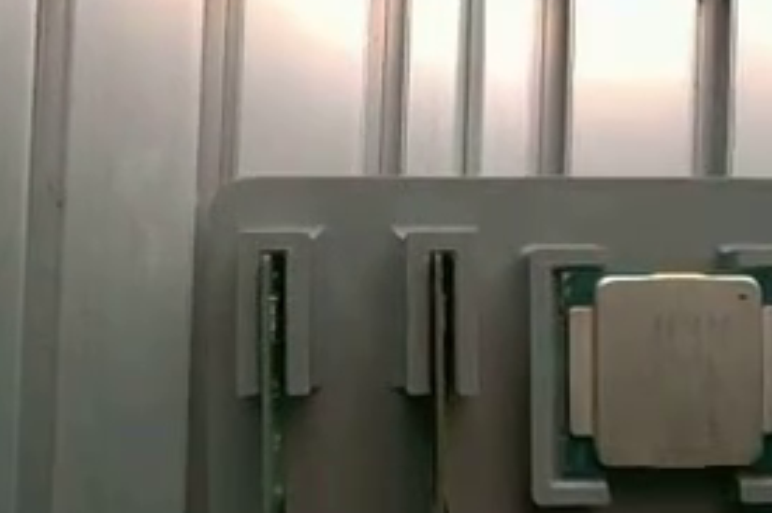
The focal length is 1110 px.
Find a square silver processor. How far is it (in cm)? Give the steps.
Location: (680, 334)
Opposite edges: (679, 276), (679, 466)
Size in pixels = 466 - 276 = 190 px
True size ≈ 4.3 cm
Distance = focal length * true size / size in pixels = 1110 * 4.3 / 190 = 25.1 cm
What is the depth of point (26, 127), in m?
0.264
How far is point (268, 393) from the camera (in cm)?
22.9
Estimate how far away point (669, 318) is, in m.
0.246
